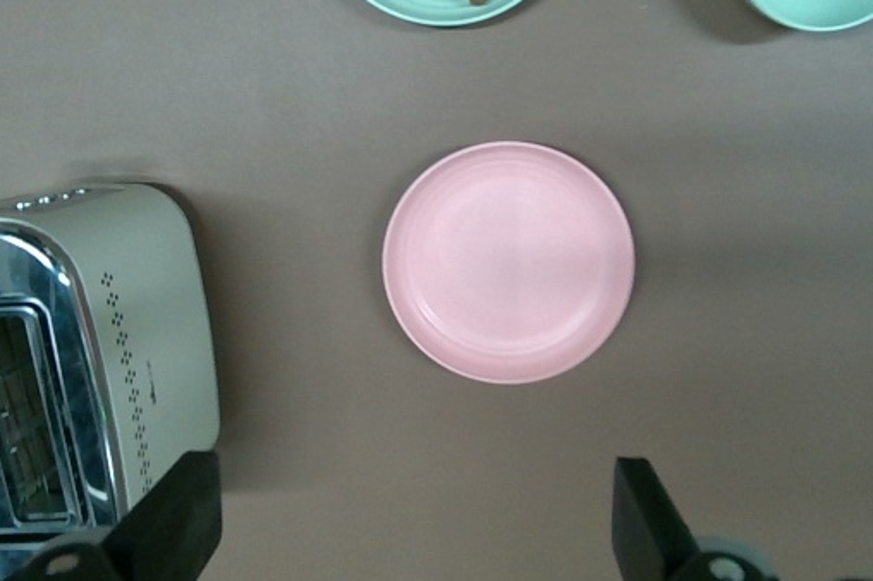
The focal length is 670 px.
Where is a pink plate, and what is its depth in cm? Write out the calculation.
Pixel: (506, 262)
Edge pixels: (382, 262), (634, 262)
Apparent span = 634 - 382 = 252 px
True span ~ 20.5 cm
Distance from the camera = focal length * true span / apparent span = 670 * 20.5 / 252 = 54.5 cm
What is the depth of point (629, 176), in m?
0.54
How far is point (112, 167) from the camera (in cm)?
54.7
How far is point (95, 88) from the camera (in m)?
0.53
